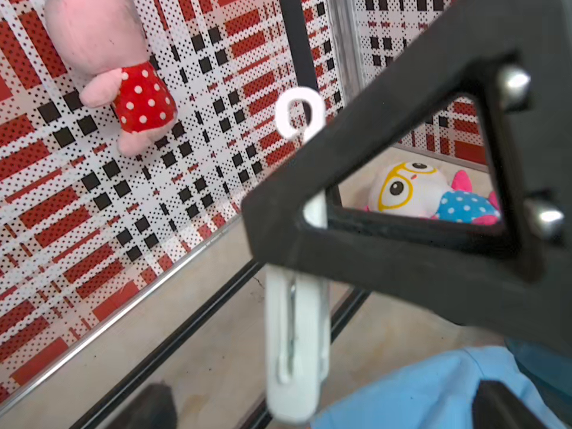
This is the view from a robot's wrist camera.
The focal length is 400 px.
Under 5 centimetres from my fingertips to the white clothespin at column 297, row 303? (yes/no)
Yes
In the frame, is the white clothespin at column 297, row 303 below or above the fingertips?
Above
